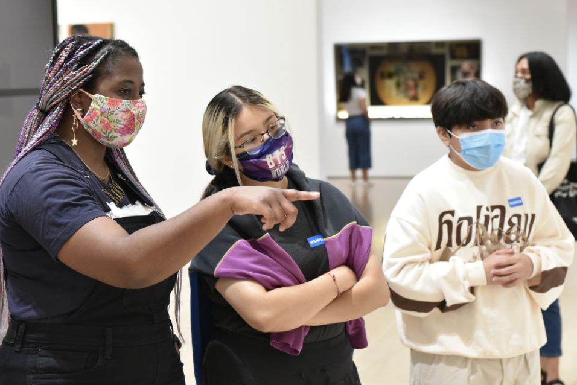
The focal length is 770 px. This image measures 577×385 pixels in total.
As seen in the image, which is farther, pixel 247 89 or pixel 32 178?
pixel 247 89

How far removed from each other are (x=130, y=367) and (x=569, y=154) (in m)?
3.22

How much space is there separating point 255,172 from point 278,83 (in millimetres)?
5179

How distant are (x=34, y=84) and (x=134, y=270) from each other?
299 centimetres

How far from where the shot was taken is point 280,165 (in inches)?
81.1

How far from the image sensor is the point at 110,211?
1.83m

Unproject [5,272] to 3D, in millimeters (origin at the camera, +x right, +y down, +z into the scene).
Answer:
(-691, 195, 1860)

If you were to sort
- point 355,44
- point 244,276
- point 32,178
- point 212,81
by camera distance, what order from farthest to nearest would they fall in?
point 355,44, point 212,81, point 244,276, point 32,178

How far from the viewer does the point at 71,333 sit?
1737mm

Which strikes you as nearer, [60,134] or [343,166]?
[60,134]

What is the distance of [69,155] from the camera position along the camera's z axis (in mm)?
1806

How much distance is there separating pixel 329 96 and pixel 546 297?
45.7 feet

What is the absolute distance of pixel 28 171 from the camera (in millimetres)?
1660

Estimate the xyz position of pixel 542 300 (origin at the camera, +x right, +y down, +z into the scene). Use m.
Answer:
(0.89, 0.38, 2.70)

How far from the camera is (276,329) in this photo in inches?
77.8

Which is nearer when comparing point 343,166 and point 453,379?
point 453,379

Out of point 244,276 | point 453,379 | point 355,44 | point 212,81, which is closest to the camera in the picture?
point 244,276

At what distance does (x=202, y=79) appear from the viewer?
7620 millimetres

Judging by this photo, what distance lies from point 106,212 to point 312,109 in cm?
537

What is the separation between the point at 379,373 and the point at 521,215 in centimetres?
224

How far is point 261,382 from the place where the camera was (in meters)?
2.04

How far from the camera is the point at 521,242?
271 centimetres

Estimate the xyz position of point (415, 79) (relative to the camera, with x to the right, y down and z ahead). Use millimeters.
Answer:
(2574, -2293, 15557)
